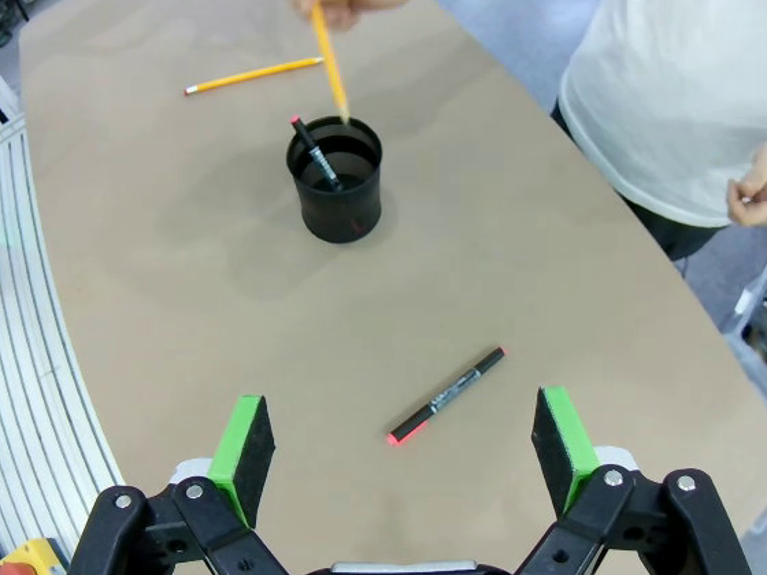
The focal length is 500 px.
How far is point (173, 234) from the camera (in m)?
0.491
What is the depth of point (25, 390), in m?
0.541
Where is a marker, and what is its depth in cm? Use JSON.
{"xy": [417, 420], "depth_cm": 42.0}
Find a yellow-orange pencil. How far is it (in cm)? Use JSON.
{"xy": [195, 89], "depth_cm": 56.1}
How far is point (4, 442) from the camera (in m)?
0.510
